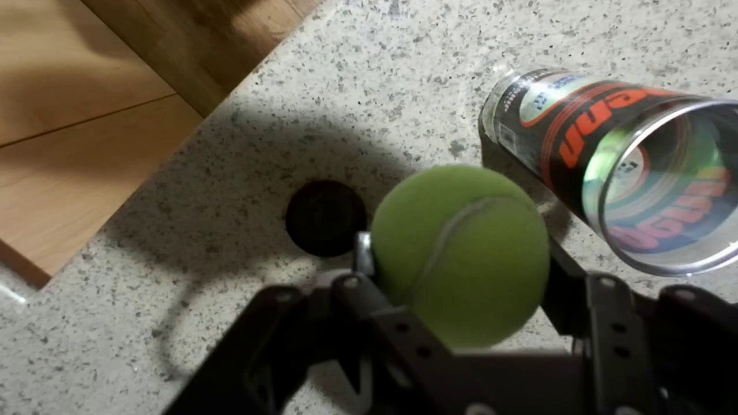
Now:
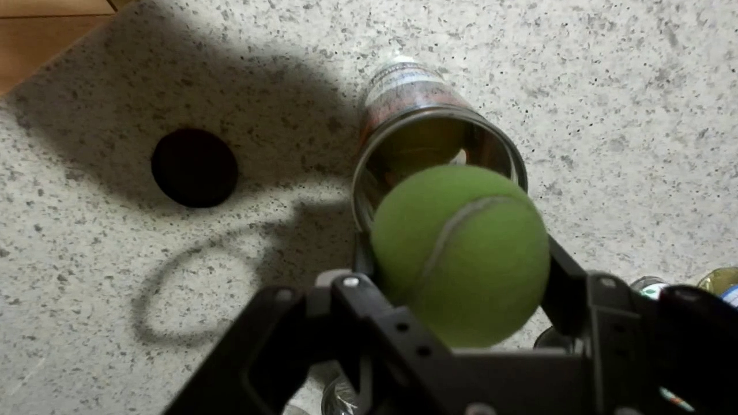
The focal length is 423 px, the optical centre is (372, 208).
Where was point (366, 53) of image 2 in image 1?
[481, 71]
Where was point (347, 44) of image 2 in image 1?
[460, 66]
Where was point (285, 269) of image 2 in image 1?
hidden
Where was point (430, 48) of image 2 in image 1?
[545, 51]
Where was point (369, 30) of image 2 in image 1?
[481, 48]
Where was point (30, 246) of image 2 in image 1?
[180, 323]
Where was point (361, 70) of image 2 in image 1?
[477, 89]
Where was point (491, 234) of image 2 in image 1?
moved
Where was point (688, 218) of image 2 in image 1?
out of view
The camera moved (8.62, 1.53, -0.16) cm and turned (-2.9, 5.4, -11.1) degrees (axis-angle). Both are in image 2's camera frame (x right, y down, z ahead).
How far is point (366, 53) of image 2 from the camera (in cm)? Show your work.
Match in image 1: (481, 71)
Lens distortion: small
Corrected for the turn = (481, 71) rotated by (2.9, -5.4, 11.1) degrees = (467, 70)
Parallax in x = 467 − 366 = 101 px
Pixels from centre = 467 − 372 = 95 px
Depth = (focal length × move right − pixels from centre × move ahead) ÷ parallax = (423 × 8.62 − 95 × (-0.16)) ÷ 101 = (3646.26 − (-15.2)) ÷ 101 = 3661.46 ÷ 101 = 36.3 cm
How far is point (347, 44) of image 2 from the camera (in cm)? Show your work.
Match in image 1: (460, 66)
Lens distortion: small
Corrected for the turn = (460, 66) rotated by (2.9, -5.4, 11.1) degrees = (448, 61)
Parallax in x = 448 − 347 = 101 px
Pixels from centre = 448 − 372 = 76 px
Depth = (focal length × move right − pixels from centre × move ahead) ÷ parallax = (423 × 8.62 − 76 × (-0.16)) ÷ 101 = (3646.26 − (-12.16)) ÷ 101 = 3658.42 ÷ 101 = 36.2 cm
